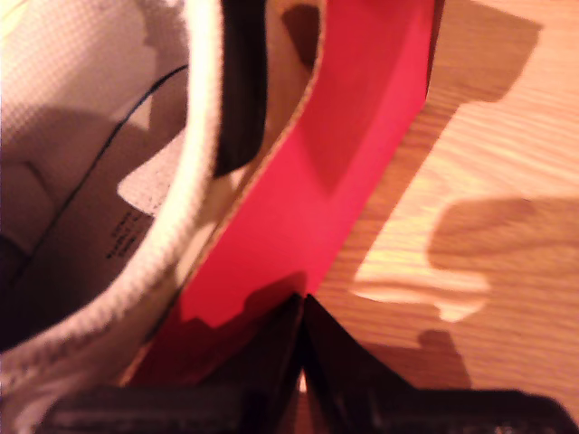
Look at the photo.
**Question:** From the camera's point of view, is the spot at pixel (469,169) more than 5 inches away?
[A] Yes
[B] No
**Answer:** A

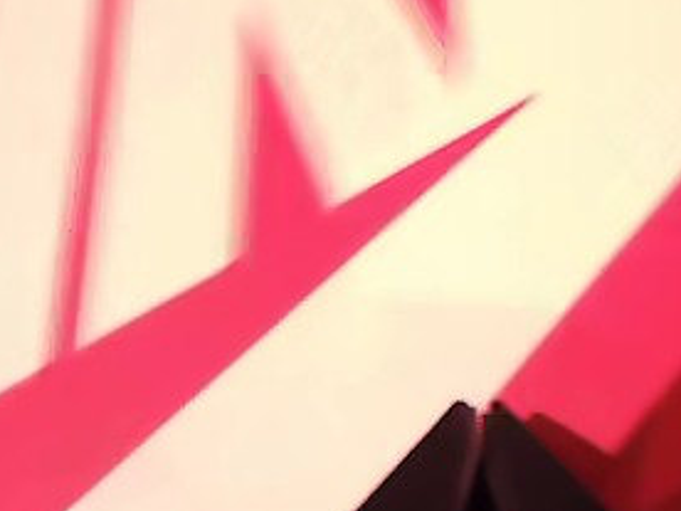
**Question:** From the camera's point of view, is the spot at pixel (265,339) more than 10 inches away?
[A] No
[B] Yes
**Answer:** A

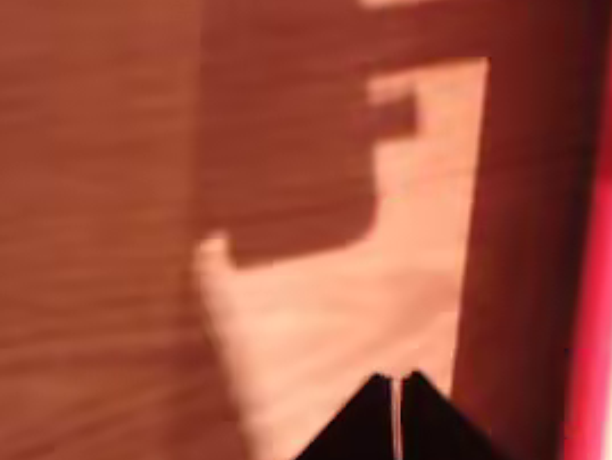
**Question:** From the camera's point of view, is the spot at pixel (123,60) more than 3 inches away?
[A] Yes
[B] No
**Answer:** A

